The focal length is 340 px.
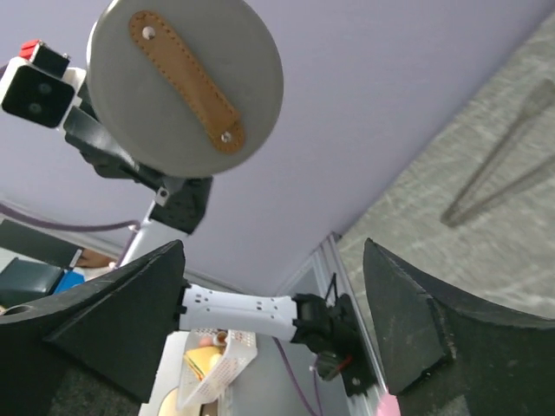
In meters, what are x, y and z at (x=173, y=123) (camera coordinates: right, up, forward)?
(-0.060, 0.045, 0.186)

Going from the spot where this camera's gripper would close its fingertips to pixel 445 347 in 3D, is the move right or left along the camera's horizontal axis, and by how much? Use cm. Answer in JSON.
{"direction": "right", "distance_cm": 3.9}

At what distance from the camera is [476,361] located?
59 mm

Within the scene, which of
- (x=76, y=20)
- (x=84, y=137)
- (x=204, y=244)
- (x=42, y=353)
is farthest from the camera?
(x=204, y=244)

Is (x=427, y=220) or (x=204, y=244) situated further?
(x=204, y=244)

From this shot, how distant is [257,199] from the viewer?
813 mm

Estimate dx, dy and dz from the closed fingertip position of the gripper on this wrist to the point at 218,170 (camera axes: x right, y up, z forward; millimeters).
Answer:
(-34, 40, 59)

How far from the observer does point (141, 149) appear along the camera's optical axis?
19.0 cm

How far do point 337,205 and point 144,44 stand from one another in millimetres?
713

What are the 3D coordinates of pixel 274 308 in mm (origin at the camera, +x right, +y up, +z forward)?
(-16, -176, 589)

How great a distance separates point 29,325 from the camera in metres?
0.060

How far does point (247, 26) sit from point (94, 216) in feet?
2.456

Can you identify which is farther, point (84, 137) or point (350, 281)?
point (350, 281)

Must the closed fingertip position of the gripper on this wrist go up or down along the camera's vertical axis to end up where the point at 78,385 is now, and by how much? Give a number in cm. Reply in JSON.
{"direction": "down", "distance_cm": 2.0}

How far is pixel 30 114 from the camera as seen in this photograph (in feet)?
0.903

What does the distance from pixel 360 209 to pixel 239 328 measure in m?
0.427

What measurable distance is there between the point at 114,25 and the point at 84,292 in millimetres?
138

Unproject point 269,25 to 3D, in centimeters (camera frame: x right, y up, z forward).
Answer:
(-2.6, 32.7, 61.3)

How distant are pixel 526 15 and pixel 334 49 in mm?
374

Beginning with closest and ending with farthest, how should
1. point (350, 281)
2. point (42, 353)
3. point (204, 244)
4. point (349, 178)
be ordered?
point (42, 353), point (350, 281), point (349, 178), point (204, 244)

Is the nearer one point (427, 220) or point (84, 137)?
point (84, 137)

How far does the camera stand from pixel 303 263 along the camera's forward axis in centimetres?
93.8

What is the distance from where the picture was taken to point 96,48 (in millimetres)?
166

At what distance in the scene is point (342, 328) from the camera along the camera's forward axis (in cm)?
63.8

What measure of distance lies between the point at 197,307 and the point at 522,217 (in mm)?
517

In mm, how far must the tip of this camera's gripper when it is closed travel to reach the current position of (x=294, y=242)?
755

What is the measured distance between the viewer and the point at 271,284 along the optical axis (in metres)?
0.976
